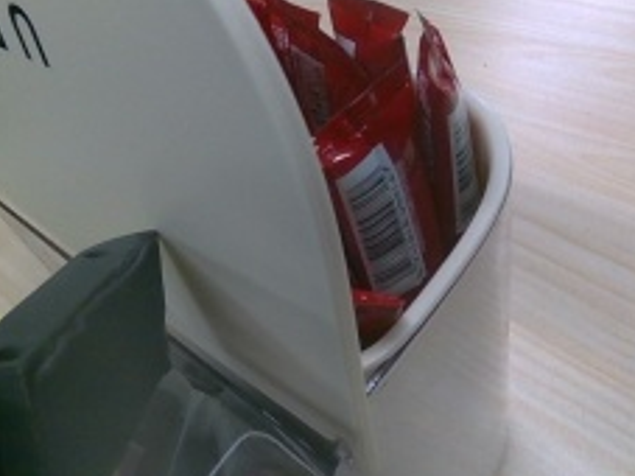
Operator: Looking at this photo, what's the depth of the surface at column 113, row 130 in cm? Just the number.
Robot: 7.9
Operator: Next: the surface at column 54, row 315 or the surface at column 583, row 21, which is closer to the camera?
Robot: surface at column 54, row 315
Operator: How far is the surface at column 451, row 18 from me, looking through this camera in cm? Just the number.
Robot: 40.7
